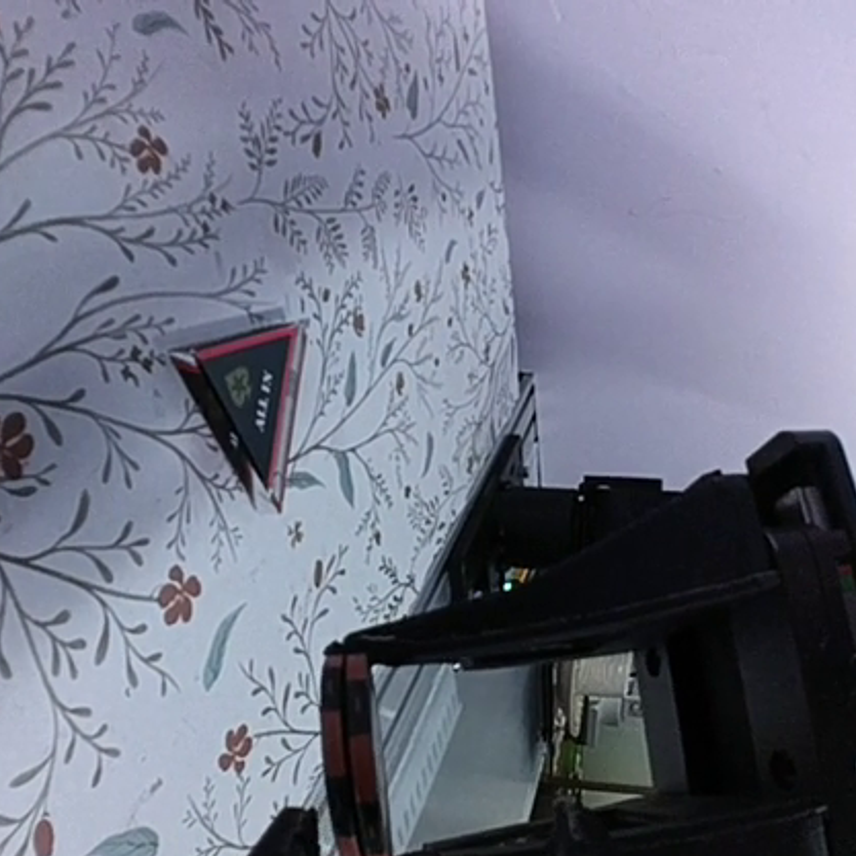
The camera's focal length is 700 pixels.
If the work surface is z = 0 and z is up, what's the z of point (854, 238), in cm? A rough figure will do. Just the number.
32
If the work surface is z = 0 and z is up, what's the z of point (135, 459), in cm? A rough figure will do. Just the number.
0
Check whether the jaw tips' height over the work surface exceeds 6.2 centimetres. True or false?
True.
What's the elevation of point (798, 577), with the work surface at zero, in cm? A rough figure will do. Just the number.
15
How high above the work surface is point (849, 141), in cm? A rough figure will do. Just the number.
31
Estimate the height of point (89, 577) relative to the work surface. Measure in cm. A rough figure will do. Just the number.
0
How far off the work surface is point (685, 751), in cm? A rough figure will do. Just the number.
14
